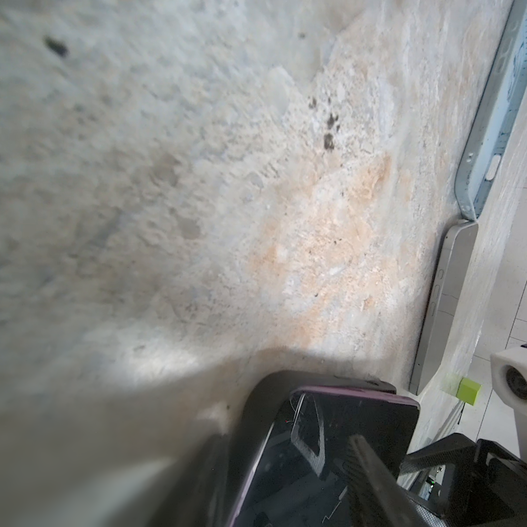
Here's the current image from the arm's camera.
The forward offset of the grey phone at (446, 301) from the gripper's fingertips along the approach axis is 158mm.
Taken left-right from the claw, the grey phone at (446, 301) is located 141mm to the right.
